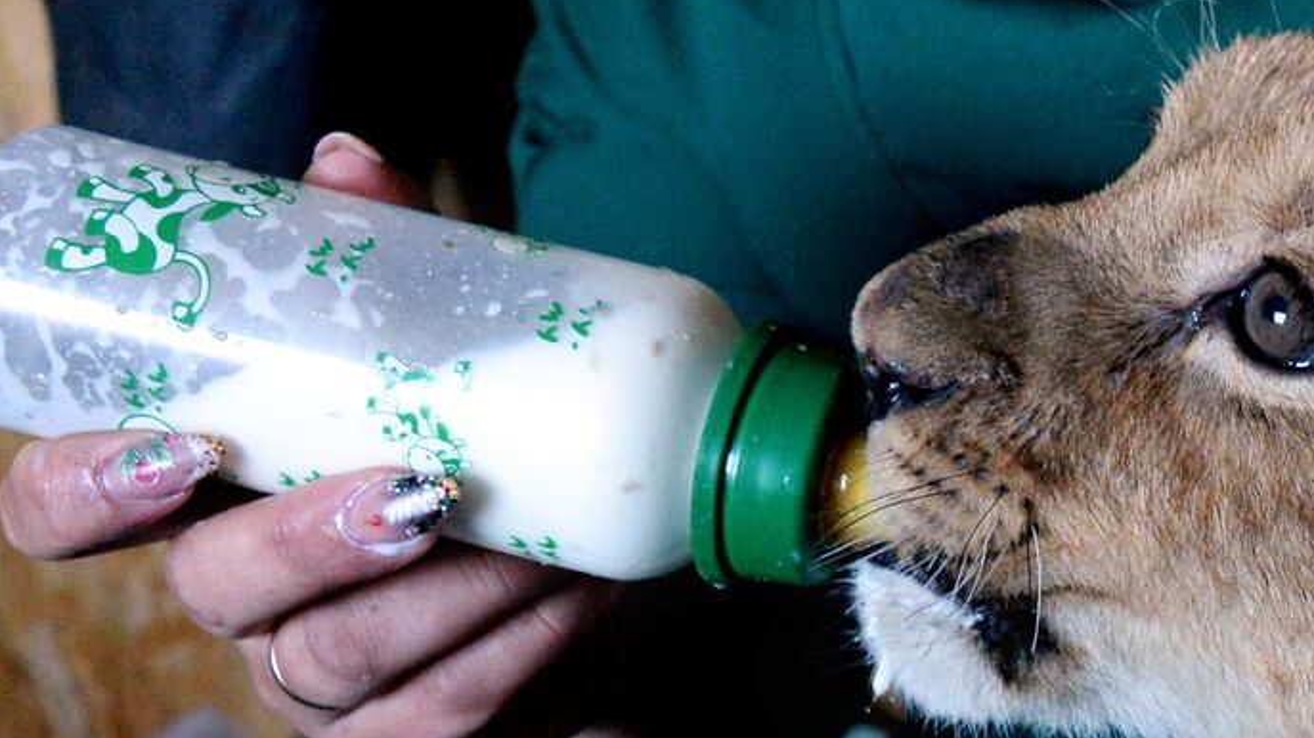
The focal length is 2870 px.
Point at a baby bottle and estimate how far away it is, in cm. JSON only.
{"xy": [400, 358], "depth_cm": 52.5}
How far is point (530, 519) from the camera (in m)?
0.53
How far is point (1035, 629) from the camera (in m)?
0.56
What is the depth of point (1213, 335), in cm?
55.4
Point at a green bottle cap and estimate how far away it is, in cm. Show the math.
Pixel: (771, 459)
Endpoints: (746, 578), (792, 333)
Apparent size = √((792 − 746)² + (578 − 333)²) = 249 px
True size ≈ 4.6 cm
Depth = focal length × true size / apparent size = 2870 × 4.6 / 249 = 53.0 cm
